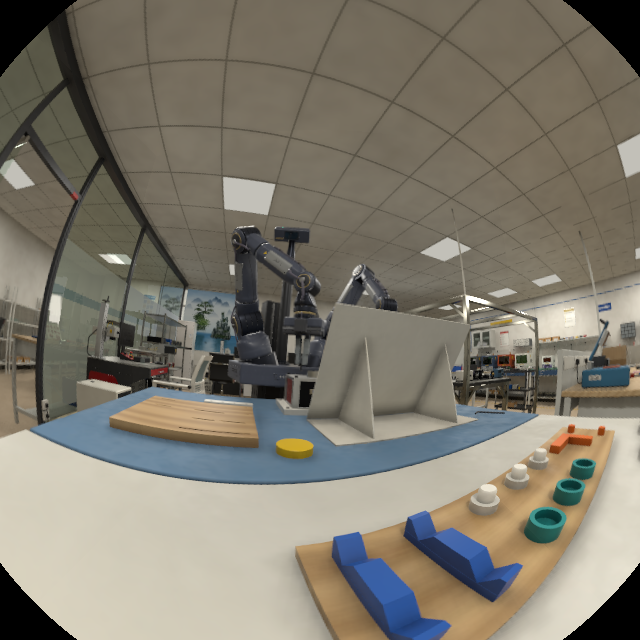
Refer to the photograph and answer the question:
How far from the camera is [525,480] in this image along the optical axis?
150 mm

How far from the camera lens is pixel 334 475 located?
269 mm

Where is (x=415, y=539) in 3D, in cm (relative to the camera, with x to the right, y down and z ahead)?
(6.9, 16.0, 11.5)

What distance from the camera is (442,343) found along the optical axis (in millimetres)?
587

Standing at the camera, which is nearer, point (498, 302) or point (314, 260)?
point (314, 260)

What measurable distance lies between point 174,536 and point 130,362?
2680 millimetres

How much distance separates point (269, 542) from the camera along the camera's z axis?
13.0 centimetres

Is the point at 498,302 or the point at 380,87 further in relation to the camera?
the point at 498,302

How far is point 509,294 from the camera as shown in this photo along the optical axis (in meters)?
4.711

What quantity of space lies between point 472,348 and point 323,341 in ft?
24.260

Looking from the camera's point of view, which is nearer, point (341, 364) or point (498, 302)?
point (341, 364)

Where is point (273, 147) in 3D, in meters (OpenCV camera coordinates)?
(-0.398, -1.475, 1.680)

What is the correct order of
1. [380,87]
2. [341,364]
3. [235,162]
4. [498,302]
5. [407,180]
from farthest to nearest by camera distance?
[498,302], [407,180], [235,162], [380,87], [341,364]

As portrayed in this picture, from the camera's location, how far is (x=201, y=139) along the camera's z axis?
1.491 metres

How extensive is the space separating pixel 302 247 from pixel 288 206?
1091mm

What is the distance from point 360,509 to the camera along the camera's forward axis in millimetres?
188

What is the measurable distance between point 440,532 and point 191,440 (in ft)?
1.171

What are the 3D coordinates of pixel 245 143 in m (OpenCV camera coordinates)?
(-0.634, -1.501, 1.611)

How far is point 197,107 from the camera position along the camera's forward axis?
3.773 ft

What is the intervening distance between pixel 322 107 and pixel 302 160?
24.22 inches

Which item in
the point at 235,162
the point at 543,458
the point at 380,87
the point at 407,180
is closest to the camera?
the point at 543,458

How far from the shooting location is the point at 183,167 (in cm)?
180.1

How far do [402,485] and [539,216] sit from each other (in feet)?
11.053
